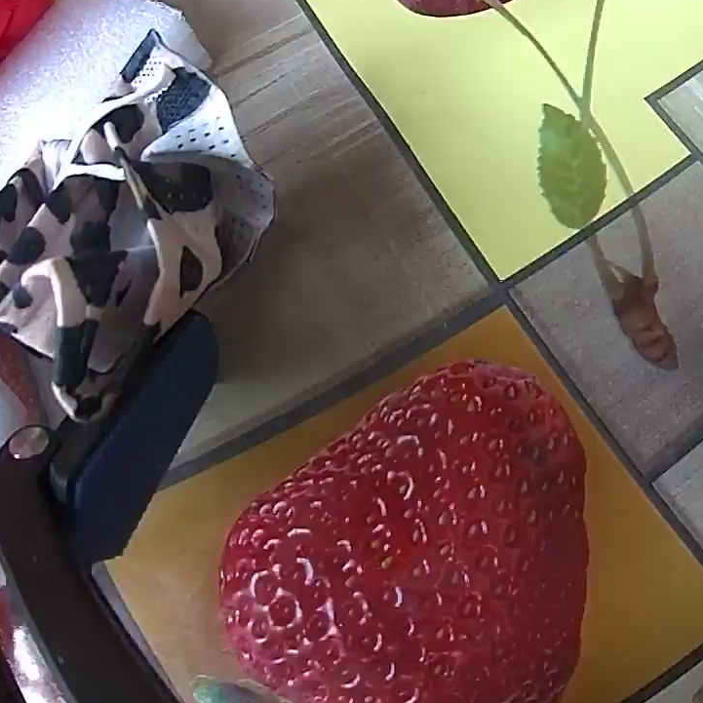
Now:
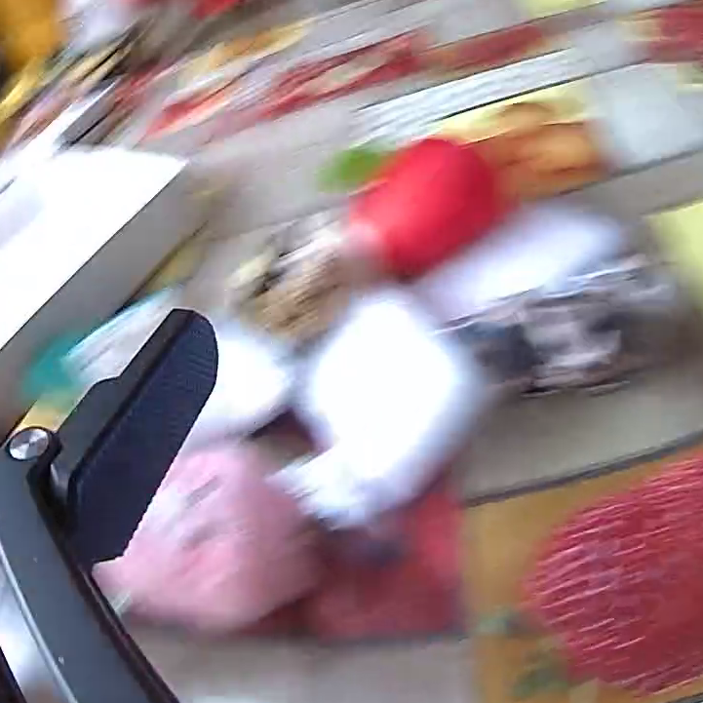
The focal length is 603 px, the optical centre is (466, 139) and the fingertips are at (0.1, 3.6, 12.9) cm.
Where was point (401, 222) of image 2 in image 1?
out of view
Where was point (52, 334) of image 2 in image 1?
out of view
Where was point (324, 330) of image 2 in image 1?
out of view
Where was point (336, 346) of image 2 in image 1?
out of view
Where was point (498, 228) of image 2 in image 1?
[32, 38]
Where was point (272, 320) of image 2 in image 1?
out of view
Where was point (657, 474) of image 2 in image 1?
[367, 418]
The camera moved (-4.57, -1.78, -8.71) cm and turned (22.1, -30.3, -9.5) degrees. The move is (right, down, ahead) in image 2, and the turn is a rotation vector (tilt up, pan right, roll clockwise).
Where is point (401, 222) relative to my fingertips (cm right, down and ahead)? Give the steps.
In image 1: out of view, so can't triangulate
Estimated depth ≈ 23.6 cm
Right of the camera = (x - centre x) * depth / focal length = (401 - 466) * 23.6 / 603 = -2.5 cm
Down from the camera = (y - centre y) * depth / focal length = (222 - 139) * 23.6 / 603 = 3.2 cm
Offset = (right, down, depth) - fingertips = (-2.5, 3.2, 23.6) - (0.1, 3.6, 12.9) = (-2.6, -0.4, 10.7) cm
Would closing now pinch that exact spot? no
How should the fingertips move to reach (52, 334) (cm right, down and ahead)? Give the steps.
In image 1: out of view, so can't triangulate
Estimated depth ≈ 25.1 cm
Right of the camera ≈ -22.0 cm
Down from the camera ≈ 10.3 cm
Offset = (right, down, depth) - fingertips = (-22.0, 10.3, 25.1) - (0.1, 3.6, 12.9) = (-22.1, 6.7, 12.2) cm
Would closing now pinch that exact spot? no
